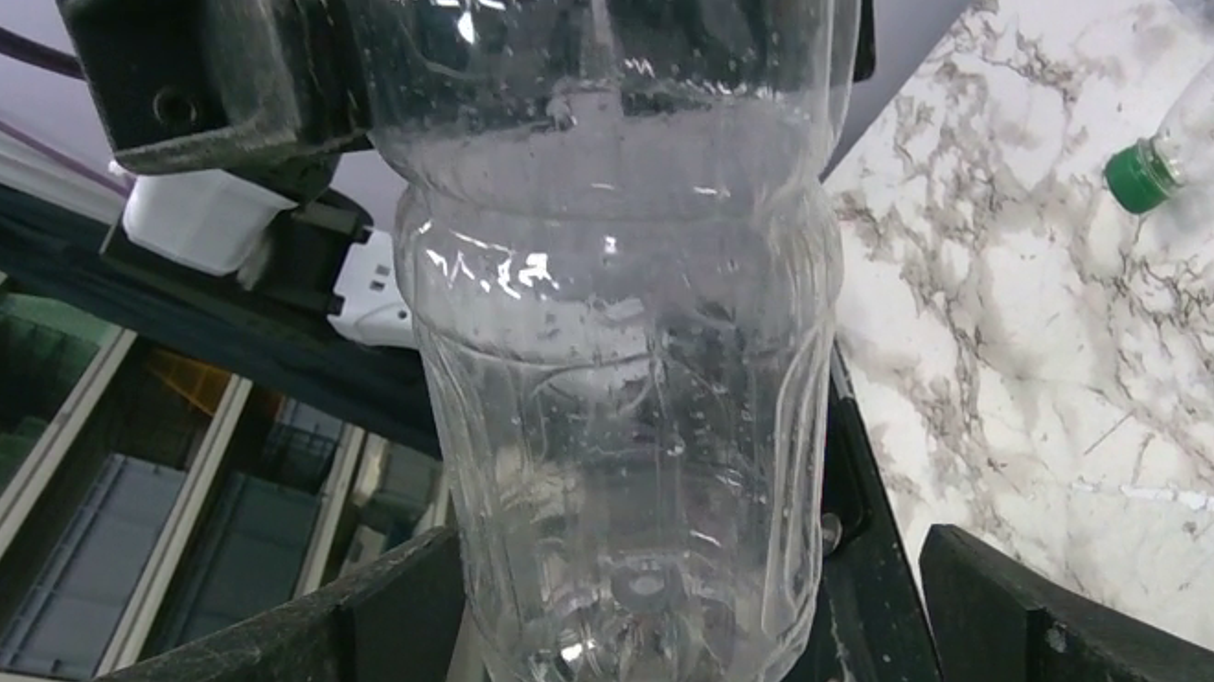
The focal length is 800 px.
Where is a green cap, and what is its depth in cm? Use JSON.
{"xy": [1141, 184], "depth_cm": 37.4}
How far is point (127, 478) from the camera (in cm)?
199.4
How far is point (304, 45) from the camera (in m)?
0.073
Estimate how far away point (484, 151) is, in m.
0.078
